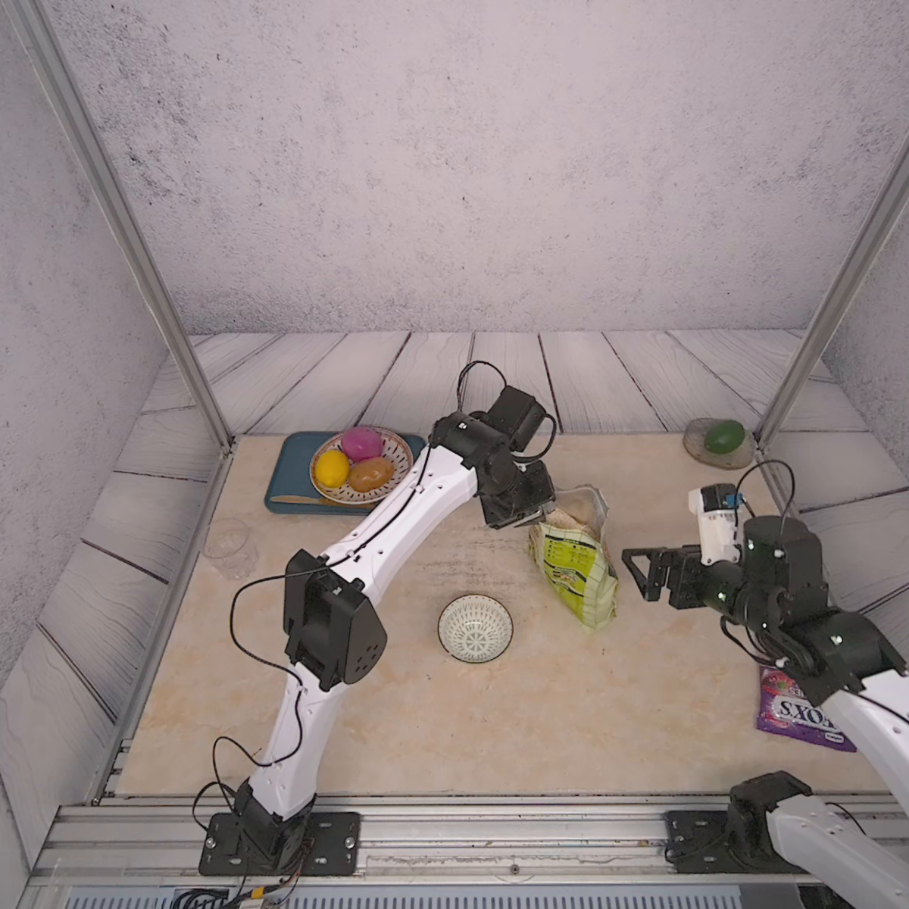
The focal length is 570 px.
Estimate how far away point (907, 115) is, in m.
0.810
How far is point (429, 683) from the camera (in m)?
0.893
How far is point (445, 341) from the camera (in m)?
1.092
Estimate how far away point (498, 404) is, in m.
0.699
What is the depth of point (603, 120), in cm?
81.7
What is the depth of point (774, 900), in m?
0.709
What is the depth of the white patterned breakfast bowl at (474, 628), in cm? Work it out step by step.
Opposite edges: (448, 654), (501, 602)
Physical span ≈ 11.8 cm
Span in pixels = √((501 - 448)² + (654 - 602)²) = 74 px
Depth = focal length × physical span / span in pixels = 570 × 11.8 / 74 = 90.9 cm
